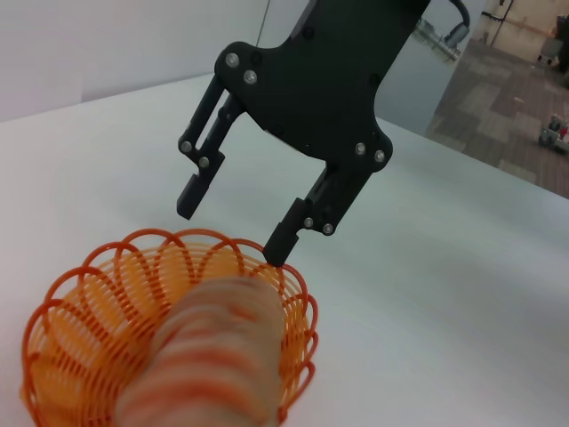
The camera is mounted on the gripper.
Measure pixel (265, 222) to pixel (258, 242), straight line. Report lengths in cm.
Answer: ~3.4 centimeters
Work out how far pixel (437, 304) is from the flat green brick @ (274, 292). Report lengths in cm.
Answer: I can't tell, because I don't see any flat green brick.
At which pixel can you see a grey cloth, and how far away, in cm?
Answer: I can't answer that: there isn't a grey cloth in the photo.
